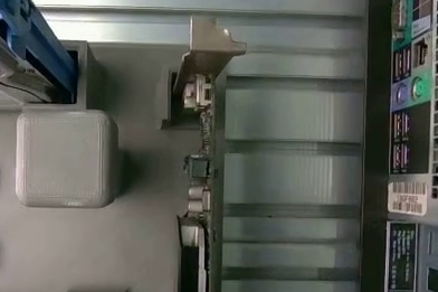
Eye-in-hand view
Width across the gray block located at column 65, row 158, please. (in mm) ~30 millimetres
Compute the norm of the vector from the gray block located at column 65, row 158 to the gpu located at column 192, row 264. (in mm) ~88 millimetres
